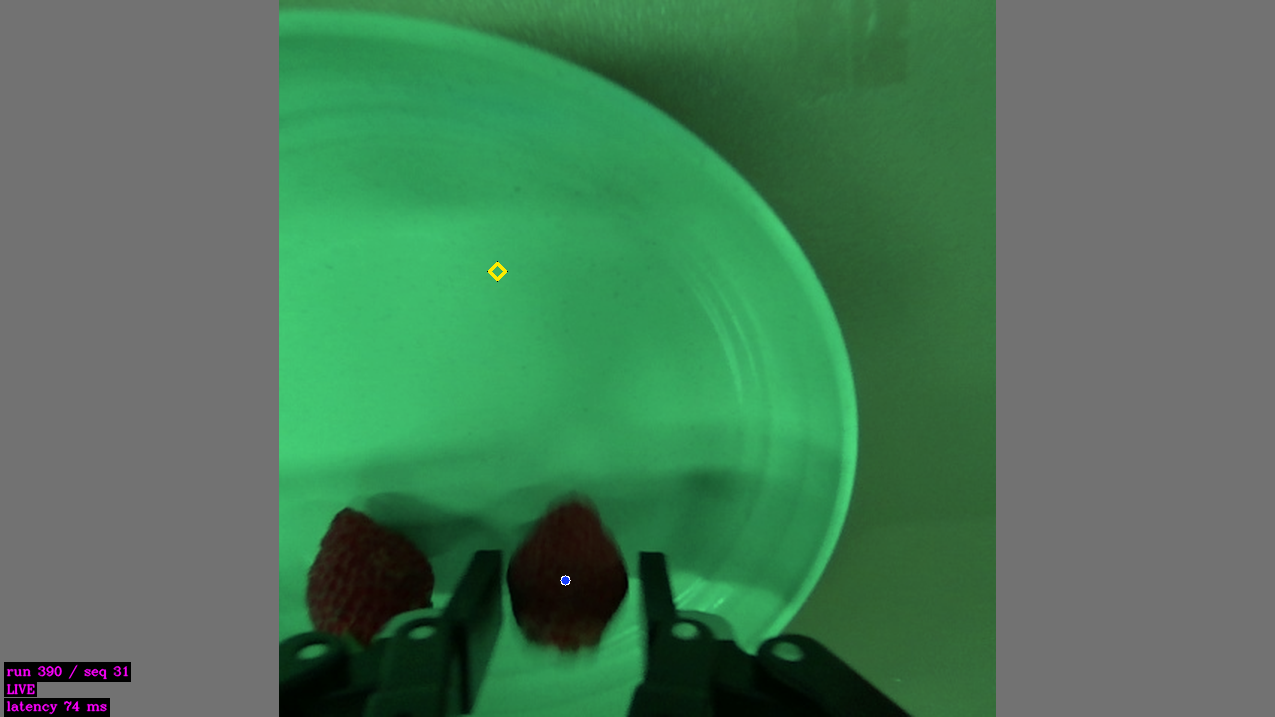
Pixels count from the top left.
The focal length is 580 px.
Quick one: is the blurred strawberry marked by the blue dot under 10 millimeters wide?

no

